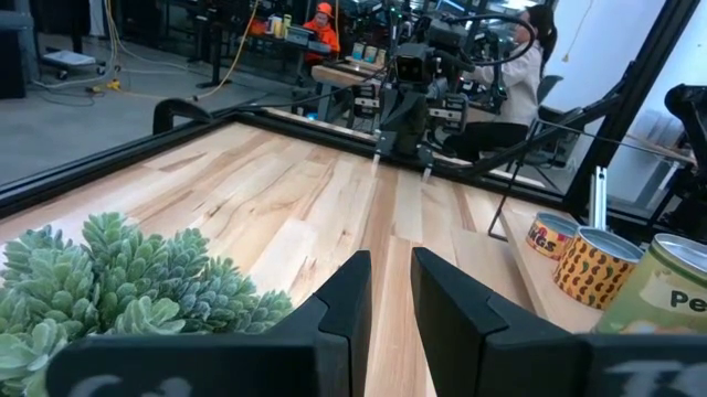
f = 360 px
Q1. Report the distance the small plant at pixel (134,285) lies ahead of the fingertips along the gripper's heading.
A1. 15 millimeters.

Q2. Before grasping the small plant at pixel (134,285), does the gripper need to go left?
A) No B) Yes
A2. B

